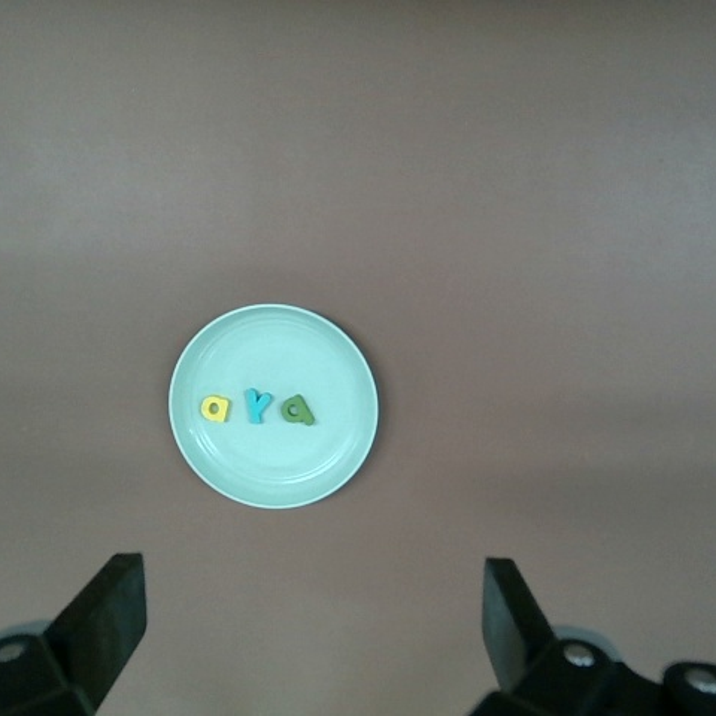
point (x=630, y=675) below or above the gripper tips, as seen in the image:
Below.
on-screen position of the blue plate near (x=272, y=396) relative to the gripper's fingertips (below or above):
Above.
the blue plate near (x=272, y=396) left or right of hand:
Left.
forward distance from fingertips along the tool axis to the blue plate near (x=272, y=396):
16 inches.
